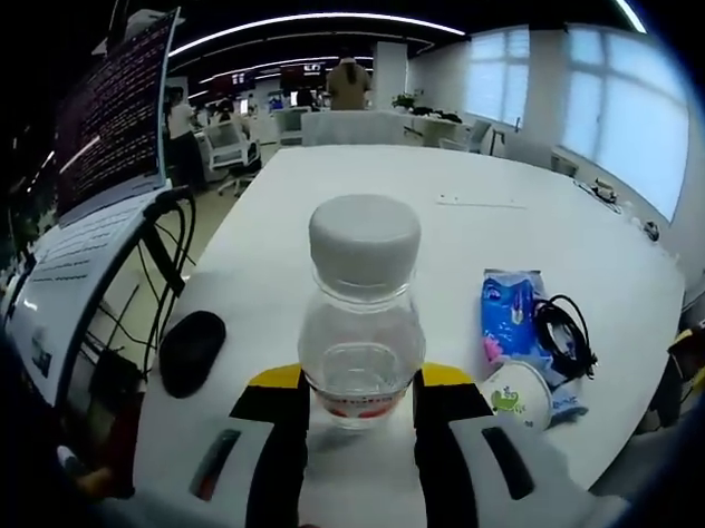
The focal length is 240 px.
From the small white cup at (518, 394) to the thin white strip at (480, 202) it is 0.483 m.
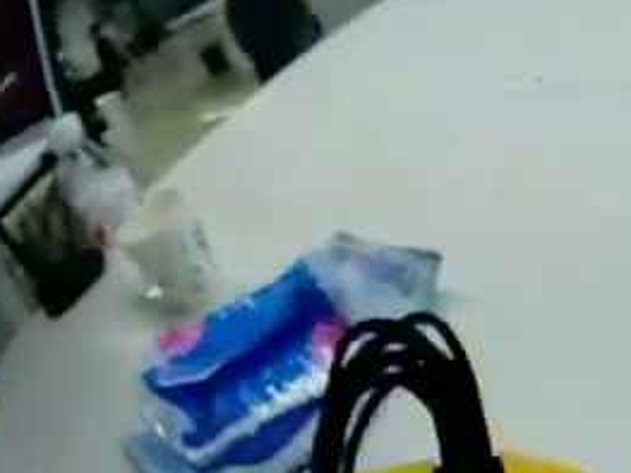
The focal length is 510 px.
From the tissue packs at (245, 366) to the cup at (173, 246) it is 0.126 m.
